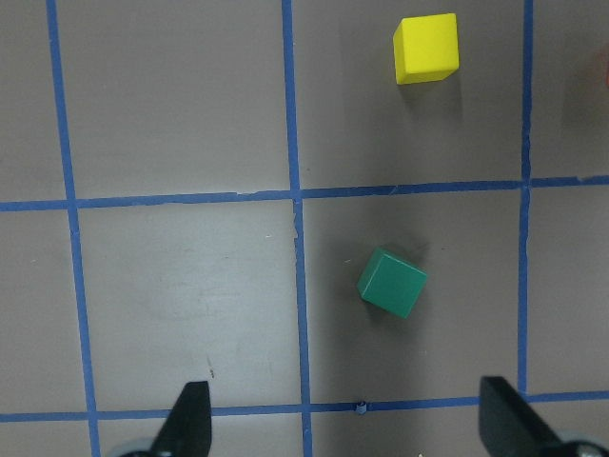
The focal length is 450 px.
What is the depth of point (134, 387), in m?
0.52
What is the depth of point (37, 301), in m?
0.50
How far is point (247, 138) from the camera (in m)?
0.47
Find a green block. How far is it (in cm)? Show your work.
Location: (392, 283)
Endpoints: (379, 306), (403, 259)
Size in pixels = √((403 − 379)² + (306 − 259)²) = 53 px
True size ≈ 5.4 cm
Depth = focal length × true size / size in pixels = 450 × 5.4 / 53 = 45.8 cm
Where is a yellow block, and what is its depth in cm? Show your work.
Location: (425, 47)
Endpoints: (394, 51), (457, 46)
Size in pixels = √((457 − 394)² + (51 − 46)²) = 63 px
True size ≈ 6.1 cm
Depth = focal length × true size / size in pixels = 450 × 6.1 / 63 = 43.6 cm
